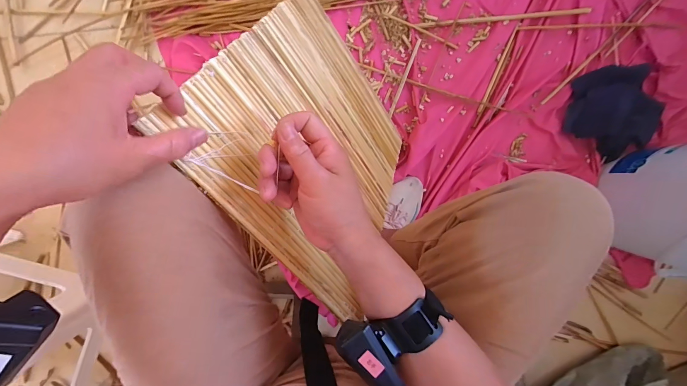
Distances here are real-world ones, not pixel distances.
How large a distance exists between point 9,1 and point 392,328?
89.4 cm

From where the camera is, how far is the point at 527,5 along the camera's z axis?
69.3 cm

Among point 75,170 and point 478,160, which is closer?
point 75,170

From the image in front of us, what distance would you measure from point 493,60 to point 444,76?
11.3 cm

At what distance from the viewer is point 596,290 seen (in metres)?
0.735

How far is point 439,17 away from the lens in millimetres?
681

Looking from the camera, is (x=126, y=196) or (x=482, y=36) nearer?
(x=126, y=196)

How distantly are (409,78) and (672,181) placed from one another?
52.8cm

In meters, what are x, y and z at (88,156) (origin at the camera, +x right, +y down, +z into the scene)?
(-0.148, -0.021, 0.183)

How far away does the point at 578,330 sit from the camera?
0.759 metres

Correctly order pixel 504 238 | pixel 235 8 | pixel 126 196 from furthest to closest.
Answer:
pixel 235 8, pixel 504 238, pixel 126 196

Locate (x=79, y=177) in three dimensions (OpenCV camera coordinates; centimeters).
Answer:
(-15.2, -0.9, 18.1)

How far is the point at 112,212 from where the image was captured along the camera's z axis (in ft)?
0.764

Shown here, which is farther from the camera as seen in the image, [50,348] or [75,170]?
[50,348]

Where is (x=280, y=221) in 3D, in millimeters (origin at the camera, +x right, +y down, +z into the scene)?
(-69, 32, 348)

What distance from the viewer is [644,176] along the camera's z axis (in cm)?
64.3

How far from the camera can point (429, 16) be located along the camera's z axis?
67.9cm

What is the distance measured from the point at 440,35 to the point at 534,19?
21.6 centimetres

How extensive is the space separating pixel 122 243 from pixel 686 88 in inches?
42.11

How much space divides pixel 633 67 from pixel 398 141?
0.570 metres

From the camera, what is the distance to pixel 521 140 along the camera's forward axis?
718mm

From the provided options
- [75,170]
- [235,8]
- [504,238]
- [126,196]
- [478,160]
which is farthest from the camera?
[478,160]

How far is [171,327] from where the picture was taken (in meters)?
0.265
